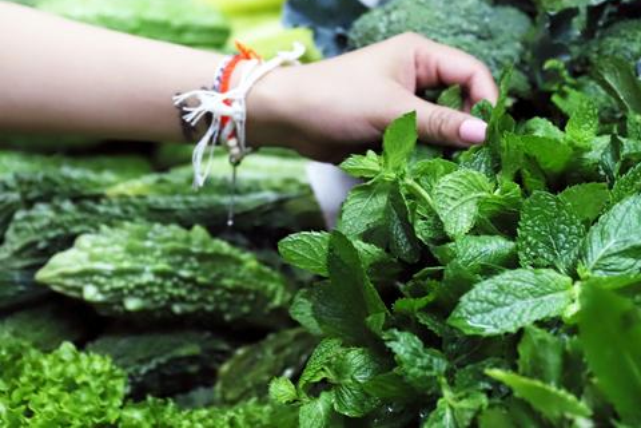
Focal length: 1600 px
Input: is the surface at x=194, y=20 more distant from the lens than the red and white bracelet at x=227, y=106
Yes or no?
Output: yes
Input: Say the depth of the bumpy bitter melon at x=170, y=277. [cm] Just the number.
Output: 110.9
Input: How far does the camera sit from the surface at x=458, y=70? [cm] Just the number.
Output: 102.5
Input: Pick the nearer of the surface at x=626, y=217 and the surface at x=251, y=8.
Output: surface at x=626, y=217
